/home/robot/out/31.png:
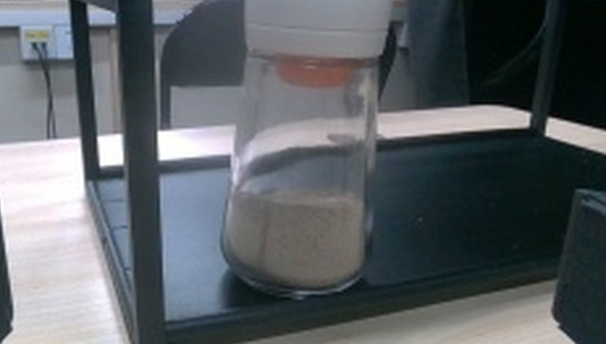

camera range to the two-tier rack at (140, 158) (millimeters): 216
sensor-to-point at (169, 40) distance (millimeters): 1121
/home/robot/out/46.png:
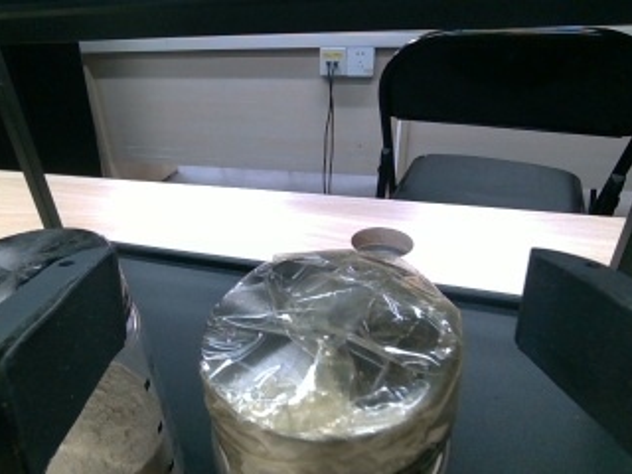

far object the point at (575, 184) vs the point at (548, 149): point at (548, 149)
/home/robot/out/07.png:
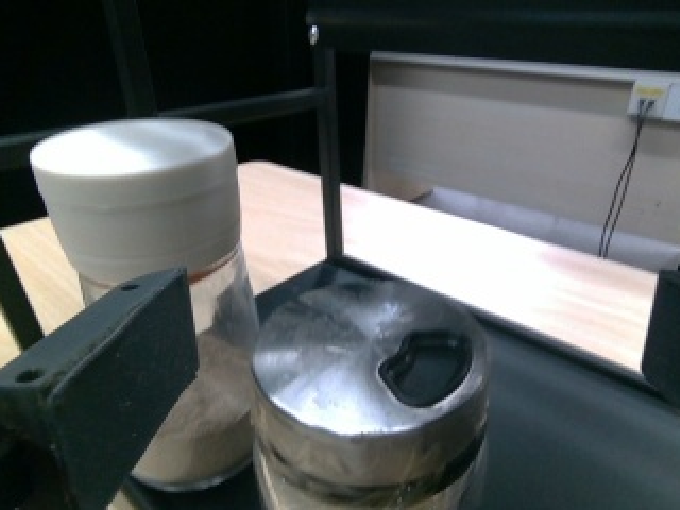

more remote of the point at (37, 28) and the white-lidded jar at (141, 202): point at (37, 28)
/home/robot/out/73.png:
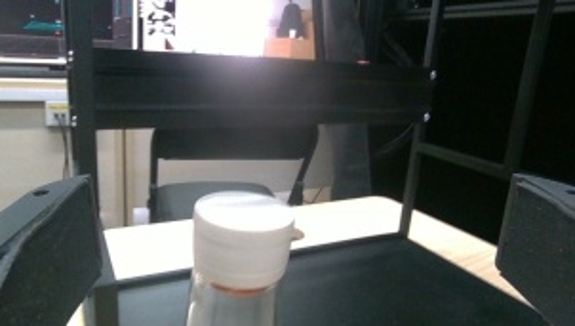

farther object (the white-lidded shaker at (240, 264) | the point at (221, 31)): point at (221, 31)
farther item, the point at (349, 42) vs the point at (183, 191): point at (349, 42)
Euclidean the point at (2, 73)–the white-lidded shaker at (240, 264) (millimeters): 1814
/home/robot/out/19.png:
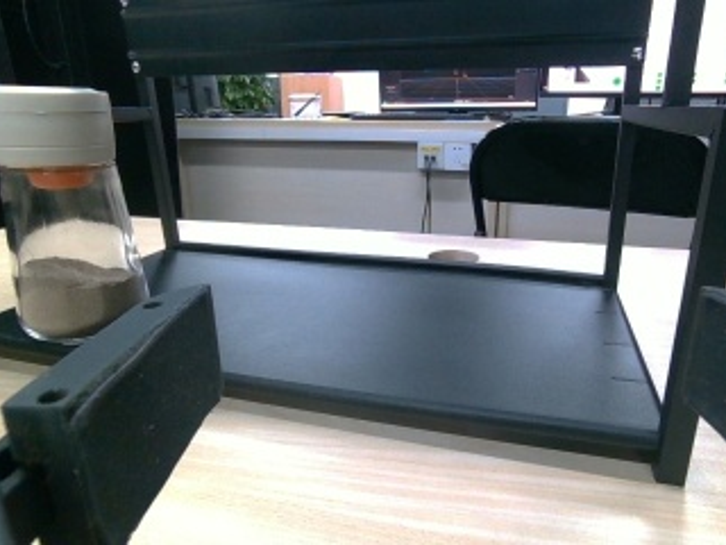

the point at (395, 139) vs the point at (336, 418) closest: point at (336, 418)
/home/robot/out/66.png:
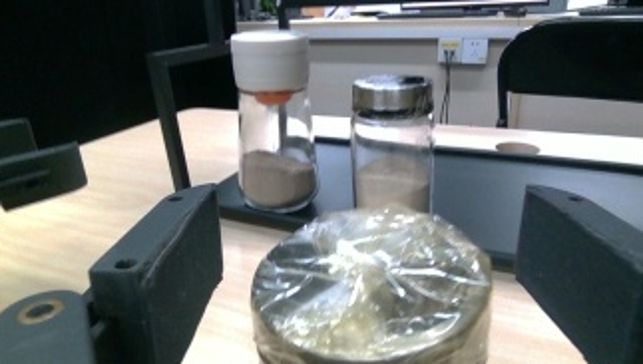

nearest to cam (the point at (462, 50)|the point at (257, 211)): point at (257, 211)
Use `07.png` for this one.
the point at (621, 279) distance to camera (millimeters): 382
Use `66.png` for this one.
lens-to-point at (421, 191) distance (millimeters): 318
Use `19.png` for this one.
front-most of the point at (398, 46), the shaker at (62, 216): shaker at (62, 216)
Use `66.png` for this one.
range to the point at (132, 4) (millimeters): 1741
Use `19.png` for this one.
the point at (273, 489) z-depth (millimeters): 216
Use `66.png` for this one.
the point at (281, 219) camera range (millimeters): 359
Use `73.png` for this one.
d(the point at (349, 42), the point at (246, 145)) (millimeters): 762
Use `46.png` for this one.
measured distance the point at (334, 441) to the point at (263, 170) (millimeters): 1700
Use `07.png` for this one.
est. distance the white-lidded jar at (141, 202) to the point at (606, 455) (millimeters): 237
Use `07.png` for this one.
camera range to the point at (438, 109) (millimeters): 1705
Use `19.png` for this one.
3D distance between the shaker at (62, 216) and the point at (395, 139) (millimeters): 1502
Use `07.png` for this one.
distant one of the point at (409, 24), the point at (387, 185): point at (387, 185)
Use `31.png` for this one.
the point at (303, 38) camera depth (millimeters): 256
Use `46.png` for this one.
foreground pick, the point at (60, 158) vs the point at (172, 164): point at (60, 158)
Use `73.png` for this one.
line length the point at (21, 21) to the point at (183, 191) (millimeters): 1051
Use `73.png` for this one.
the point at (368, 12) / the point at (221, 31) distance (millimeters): 757
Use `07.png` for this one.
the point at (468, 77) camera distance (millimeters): 1580
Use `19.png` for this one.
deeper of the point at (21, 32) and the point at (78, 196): point at (21, 32)
